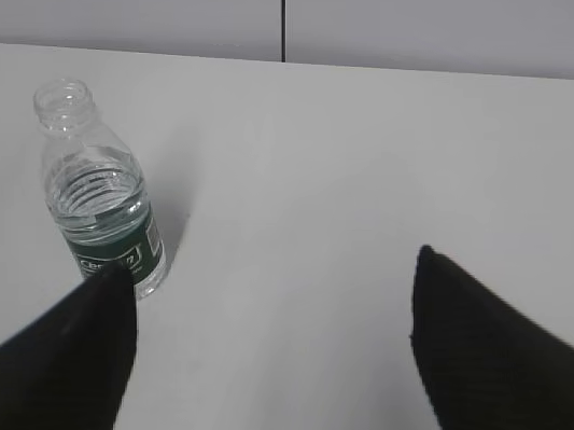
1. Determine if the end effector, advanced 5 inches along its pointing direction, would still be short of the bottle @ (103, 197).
yes
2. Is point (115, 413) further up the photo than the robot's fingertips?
no
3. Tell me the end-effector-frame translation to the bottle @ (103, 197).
9.9 centimeters to the left / 7.2 centimeters down / 18.6 centimeters forward
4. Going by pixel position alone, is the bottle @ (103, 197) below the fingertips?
no
